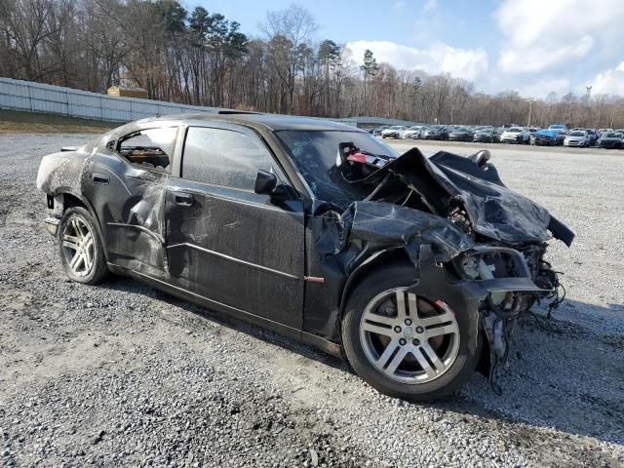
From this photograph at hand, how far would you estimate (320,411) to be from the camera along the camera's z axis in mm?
2705

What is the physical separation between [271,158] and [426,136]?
48.2m

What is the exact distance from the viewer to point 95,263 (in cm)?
433

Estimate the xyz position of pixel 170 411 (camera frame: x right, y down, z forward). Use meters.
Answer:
(-0.81, 1.02, 2.66)

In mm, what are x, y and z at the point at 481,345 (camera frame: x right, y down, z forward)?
(953, 629, 2615)

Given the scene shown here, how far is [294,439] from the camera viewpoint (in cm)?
246

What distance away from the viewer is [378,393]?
9.48 ft

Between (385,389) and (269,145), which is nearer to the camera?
(385,389)

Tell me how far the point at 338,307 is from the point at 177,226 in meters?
1.47

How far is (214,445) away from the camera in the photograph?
2395 mm

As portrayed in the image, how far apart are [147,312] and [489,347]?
2.77 meters

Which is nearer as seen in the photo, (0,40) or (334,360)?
(334,360)

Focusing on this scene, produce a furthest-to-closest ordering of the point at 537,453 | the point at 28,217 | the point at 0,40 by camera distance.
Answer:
the point at 0,40
the point at 28,217
the point at 537,453

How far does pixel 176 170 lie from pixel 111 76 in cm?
6765

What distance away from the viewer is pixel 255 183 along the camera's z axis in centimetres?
299

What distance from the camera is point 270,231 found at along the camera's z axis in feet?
10.2

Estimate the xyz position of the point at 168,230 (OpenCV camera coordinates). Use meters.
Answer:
(-1.12, -0.03, 3.63)

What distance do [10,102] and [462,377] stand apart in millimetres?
37409

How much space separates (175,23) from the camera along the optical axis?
6788 centimetres

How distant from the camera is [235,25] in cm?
7312

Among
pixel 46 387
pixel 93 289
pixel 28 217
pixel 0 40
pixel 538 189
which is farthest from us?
pixel 0 40

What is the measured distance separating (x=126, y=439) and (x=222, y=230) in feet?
4.78

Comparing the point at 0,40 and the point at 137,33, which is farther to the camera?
the point at 137,33
